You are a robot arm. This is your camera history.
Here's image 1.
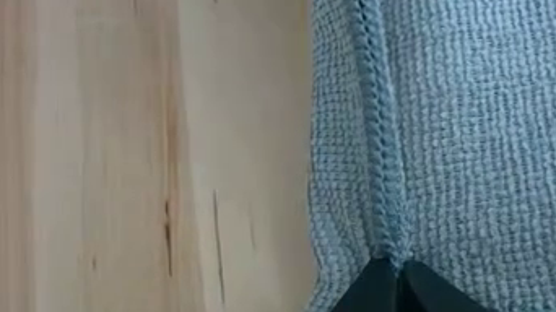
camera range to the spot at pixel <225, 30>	14.5 cm
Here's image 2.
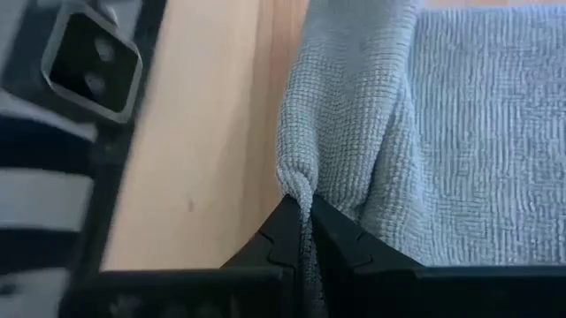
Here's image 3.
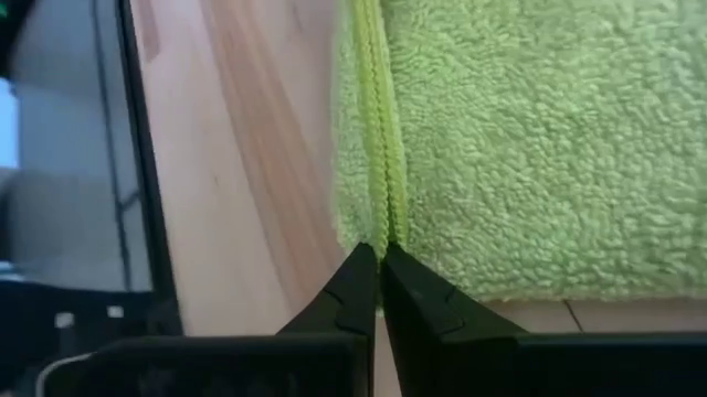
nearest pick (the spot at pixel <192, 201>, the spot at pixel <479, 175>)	the spot at pixel <479, 175>
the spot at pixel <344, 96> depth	12.4 cm
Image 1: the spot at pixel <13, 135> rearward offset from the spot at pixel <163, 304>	3.0 cm
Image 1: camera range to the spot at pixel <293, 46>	13.7 cm
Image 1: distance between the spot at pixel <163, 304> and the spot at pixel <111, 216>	2.7 cm
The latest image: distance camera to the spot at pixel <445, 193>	10.8 cm
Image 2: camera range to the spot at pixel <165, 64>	17.3 cm
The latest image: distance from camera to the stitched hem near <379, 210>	11.0 cm
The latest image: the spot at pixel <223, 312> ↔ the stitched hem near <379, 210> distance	8.5 cm
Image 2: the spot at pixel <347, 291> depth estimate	6.4 cm
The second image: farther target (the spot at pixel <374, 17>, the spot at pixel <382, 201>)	the spot at pixel <374, 17>
